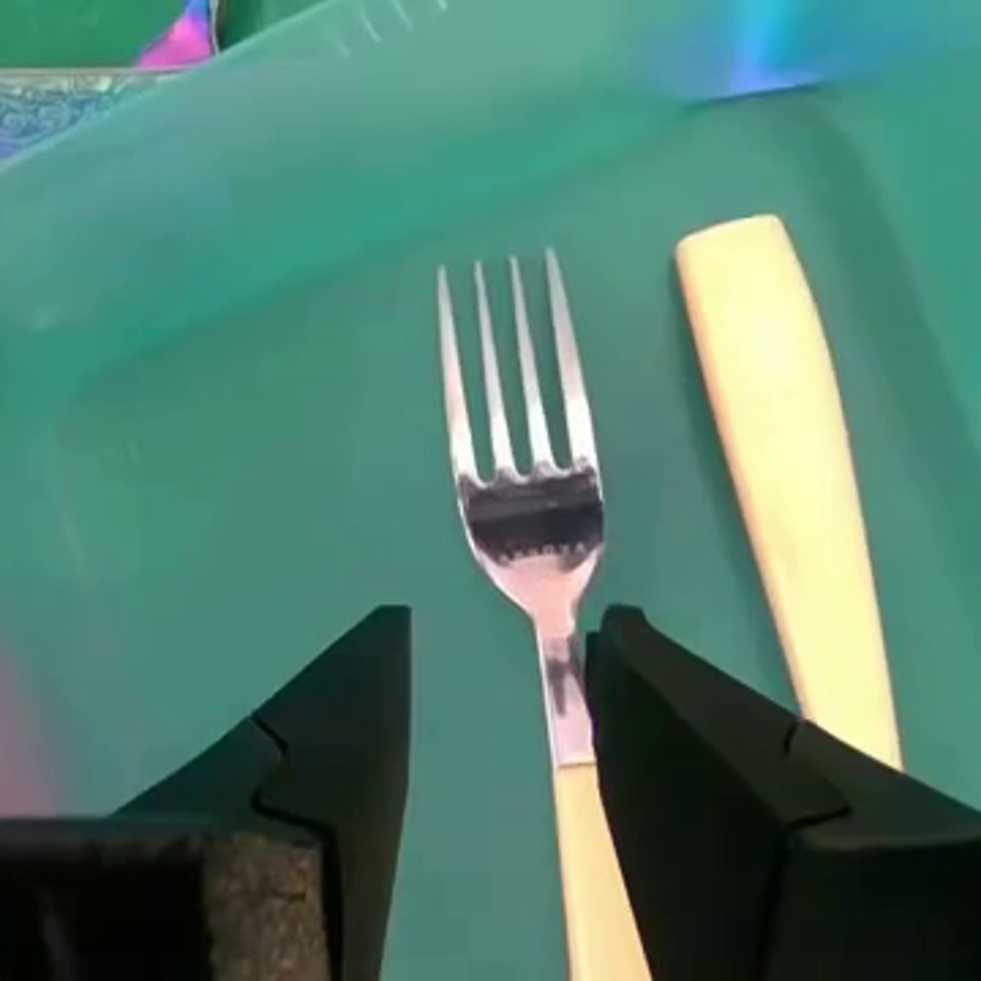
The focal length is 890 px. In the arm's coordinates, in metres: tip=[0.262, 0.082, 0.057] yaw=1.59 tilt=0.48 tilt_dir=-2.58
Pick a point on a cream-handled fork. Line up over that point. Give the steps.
Cream-handled fork: at (532, 508)
Going straight down, the gripper lands at: (537, 618)
Gap right in the image ≈ -0.002 m
Gap up in the image ≈ 0.019 m
Image right, in the arm's axes = (cos(yaw), sin(yaw)) = (cos(1.59), sin(1.59)) = (-0.019, 1.000)
Image up, in the arm's axes = (-sin(yaw), cos(yaw)) = (-1.000, -0.019)
Move = gap right × image right + gap up × image up = -0.002 × (-0.019, 1.000) + 0.019 × (-1.000, -0.019) = (-0.019, -0.002) m
New position = tip + move = (0.262, 0.082) + (-0.019, -0.002) = (0.243, 0.080) m
Length of the move = √((-0.019)² + (-0.002)²) = 0.019 m
Lined up before moving (within 0.02 m)? 0.019 < 0.02, so yes
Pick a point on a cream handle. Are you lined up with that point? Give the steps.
Cream handle: at (745, 287)
Going straight down, the gripper lands at: (537, 618)
Gap right in the image ≈ 0.033 m
Gap up in the image ≈ 0.054 m
Image right, in the arm's axes = (cos(yaw), sin(yaw)) = (cos(1.59), sin(1.59)) = (-0.019, 1.000)
Image up, in the arm's axes = (-sin(yaw), cos(yaw)) = (-1.000, -0.019)
Move = gap right × image right + gap up × image up = 0.033 × (-0.019, 1.000) + 0.054 × (-1.000, -0.019) = (-0.055, 0.032) m
New position = tip + move = (0.262, 0.082) + (-0.055, 0.032) = (0.207, 0.114) m
Length of the move = √((-0.055)² + 0.032²) = 0.064 m
Lined up (within 0.02 m)? 0.064 ≥ 0.02, so no
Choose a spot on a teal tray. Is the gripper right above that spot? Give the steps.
Teal tray: at (72, 426)
Going straight down, the gripper lands at: (537, 618)
Gap right in the image ≈ -0.097 m
Gap up in the image ≈ 0.037 m
Image right, in the arm's axes = (cos(yaw), sin(yaw)) = (cos(1.59), sin(1.59)) = (-0.019, 1.000)
Image up, in the arm's axes = (-sin(yaw), cos(yaw)) = (-1.000, -0.019)
Move = gap right × image right + gap up × image up = -0.097 × (-0.019, 1.000) + 0.037 × (-1.000, -0.019) = (-0.035, -0.098) m
New position = tip + move = (0.262, 0.082) + (-0.035, -0.098) = (0.227, -0.016) m
Length of the move = √((-0.035)² + (-0.098)²) = 0.104 m
Lined up (within 0.02 m)? 0.104 ≥ 0.02, so no
